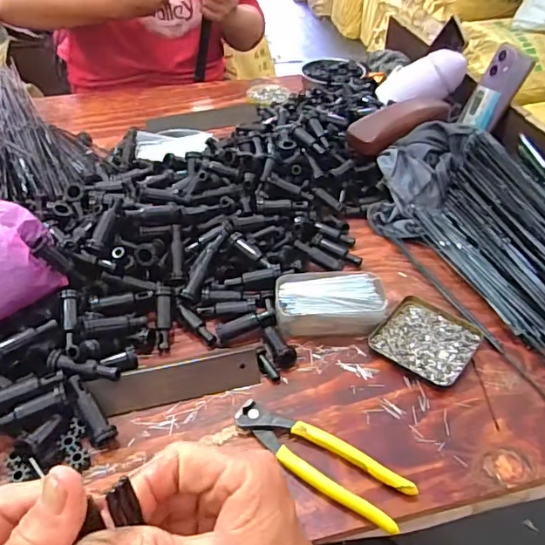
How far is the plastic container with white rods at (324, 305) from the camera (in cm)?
58.2
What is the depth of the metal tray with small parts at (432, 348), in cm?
56.2
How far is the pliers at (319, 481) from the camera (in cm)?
46.0
